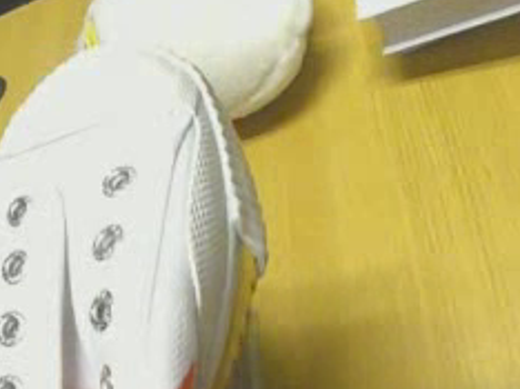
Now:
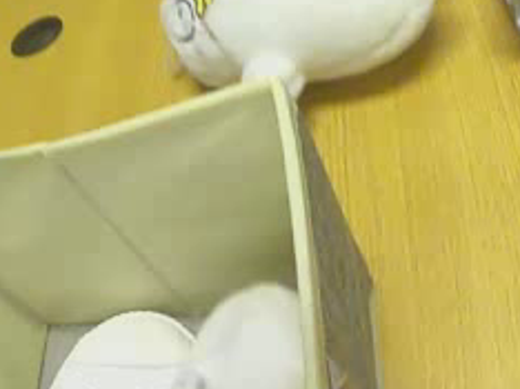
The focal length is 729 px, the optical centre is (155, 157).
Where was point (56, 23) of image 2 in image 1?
[0, 82]
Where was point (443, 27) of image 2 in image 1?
[324, 59]
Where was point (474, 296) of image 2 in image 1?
[350, 319]
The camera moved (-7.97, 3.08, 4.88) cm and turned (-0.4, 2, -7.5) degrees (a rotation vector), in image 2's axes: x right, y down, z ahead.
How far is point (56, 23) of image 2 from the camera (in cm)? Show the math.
Same point in image 1: (0, 82)
Lens distortion: too large to triangulate
Estimated depth ≈ 66.9 cm
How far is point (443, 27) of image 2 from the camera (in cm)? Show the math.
Same point in image 1: (324, 59)
Lens distortion: too large to triangulate
Estimated depth ≈ 45.2 cm
